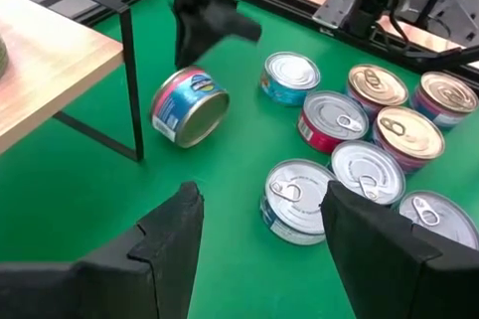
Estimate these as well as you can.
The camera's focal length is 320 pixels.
the blue-labelled tin at (289, 79) depth value ... 0.445 m
the red-labelled tin at (333, 123) range from camera ... 0.403 m
the silver-lidded tin at (298, 179)–the blue-labelled tin at (289, 79) distance ... 0.162 m
required jaw opening for the blue-labelled tin at (289, 79) ... 0.074 m
true width of the red-labelled tin at (333, 123) ... 0.083 m
